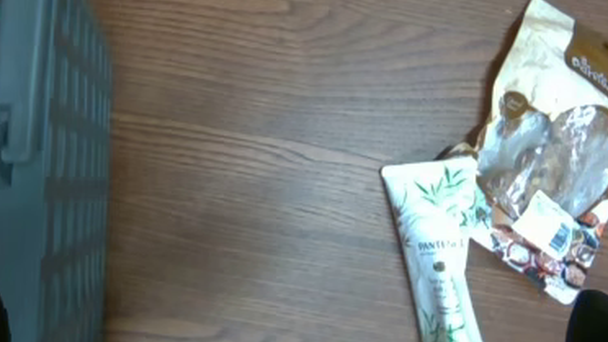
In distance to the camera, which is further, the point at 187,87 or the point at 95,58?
the point at 187,87

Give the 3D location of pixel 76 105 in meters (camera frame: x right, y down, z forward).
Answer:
(-0.128, -0.037, 0.290)

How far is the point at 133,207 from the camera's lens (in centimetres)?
44.5

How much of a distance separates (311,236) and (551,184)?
0.205 metres

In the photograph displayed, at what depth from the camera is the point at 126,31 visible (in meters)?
0.445

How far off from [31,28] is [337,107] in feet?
1.049

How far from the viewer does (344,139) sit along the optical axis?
465mm

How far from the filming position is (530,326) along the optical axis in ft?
1.581

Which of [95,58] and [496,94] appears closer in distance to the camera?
[95,58]

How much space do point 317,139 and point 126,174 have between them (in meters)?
0.166

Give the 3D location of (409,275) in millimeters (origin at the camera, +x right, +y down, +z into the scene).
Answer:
(89, 89, 468)

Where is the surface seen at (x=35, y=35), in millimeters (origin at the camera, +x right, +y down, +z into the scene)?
(-89, -45, 168)

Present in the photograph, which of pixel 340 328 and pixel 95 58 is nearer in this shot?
pixel 95 58

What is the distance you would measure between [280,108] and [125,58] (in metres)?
0.141

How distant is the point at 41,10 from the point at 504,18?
423 millimetres

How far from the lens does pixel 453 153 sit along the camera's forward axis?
18.30 inches

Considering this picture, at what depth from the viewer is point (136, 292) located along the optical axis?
1.457 feet

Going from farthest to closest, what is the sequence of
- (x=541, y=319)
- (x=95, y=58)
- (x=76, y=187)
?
1. (x=541, y=319)
2. (x=95, y=58)
3. (x=76, y=187)

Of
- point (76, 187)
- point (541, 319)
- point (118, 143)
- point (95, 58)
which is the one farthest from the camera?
point (541, 319)

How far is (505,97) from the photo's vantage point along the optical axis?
1.506 ft

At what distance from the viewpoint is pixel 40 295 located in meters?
0.182

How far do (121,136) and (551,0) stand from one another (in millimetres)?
407

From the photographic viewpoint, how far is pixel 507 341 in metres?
0.479
